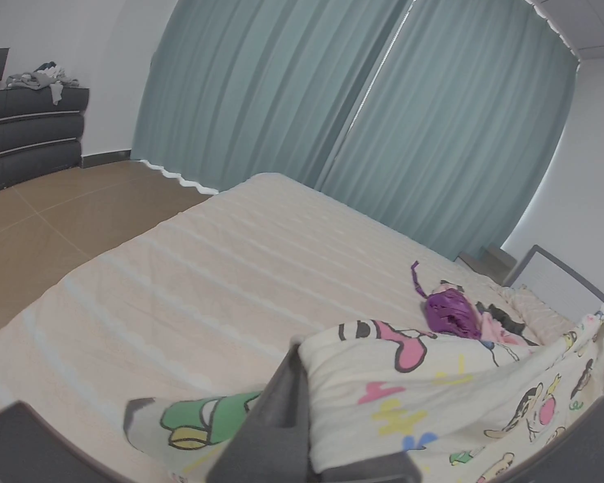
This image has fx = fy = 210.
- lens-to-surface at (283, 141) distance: 1348 mm.
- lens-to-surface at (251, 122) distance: 1314 mm.
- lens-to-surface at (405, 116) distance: 1161 mm.
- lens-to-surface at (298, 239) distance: 561 mm.
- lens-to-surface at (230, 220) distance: 503 mm.
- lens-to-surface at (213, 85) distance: 1212 mm.
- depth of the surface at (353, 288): 464 mm.
